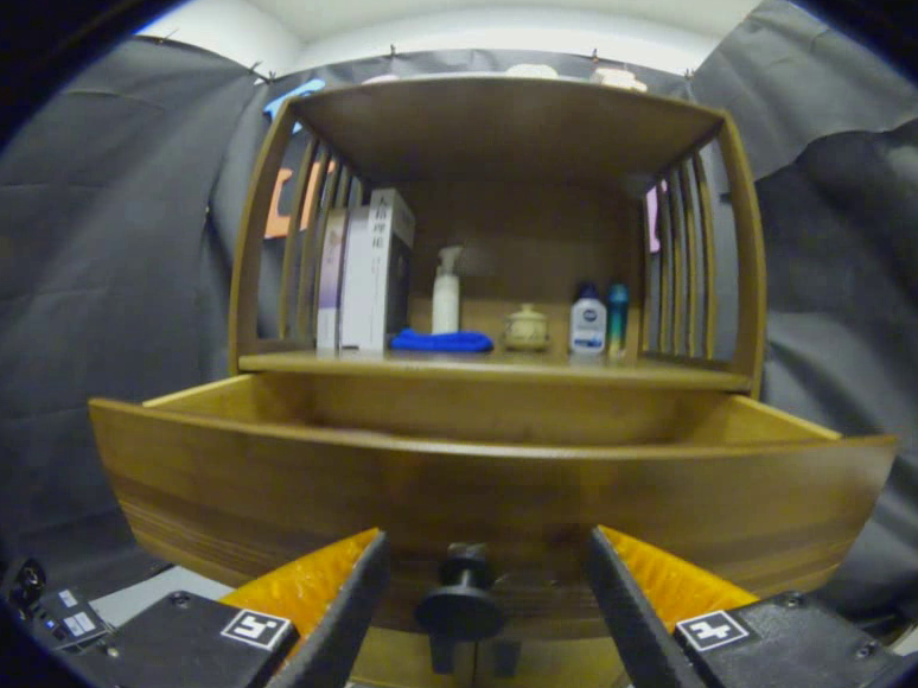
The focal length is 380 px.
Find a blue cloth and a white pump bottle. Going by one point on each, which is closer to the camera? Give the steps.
Blue cloth: pixel (440, 342), depth ≈ 52.5 cm
White pump bottle: pixel (446, 293), depth ≈ 61.2 cm
Compare the depths: 52.5 < 61.2
Answer: blue cloth
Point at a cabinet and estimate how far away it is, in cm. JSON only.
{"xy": [497, 144], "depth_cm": 46.6}
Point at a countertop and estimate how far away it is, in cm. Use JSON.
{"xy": [485, 367], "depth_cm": 33.6}
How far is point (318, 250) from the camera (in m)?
0.486
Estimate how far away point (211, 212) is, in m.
0.881
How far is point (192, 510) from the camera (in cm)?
15.0
